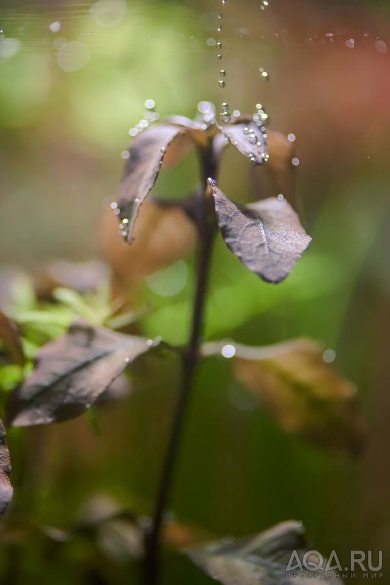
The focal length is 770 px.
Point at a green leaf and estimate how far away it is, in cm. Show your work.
Position in the image: (73, 374)
Edges: (9, 419), (140, 337)
Span in pixels = √((140 − 9)² + (419 − 337)²) = 155 px
Actual span ≈ 2.2 cm
Depth = focal length × actual span ÷ span in pixels = 770 × 2.2 ÷ 155 = 10.9 cm
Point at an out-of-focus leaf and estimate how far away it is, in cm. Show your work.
Position in the image: (303, 392)
Edges: (210, 344), (364, 440)
Span in pixels = √((364 − 210)² + (440 − 344)²) = 181 px
Actual span ≈ 3.1 cm
Depth = focal length × actual span ÷ span in pixels = 770 × 3.1 ÷ 181 = 13.2 cm
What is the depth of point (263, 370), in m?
0.134
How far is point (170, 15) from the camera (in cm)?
14.5
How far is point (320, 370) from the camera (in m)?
0.133
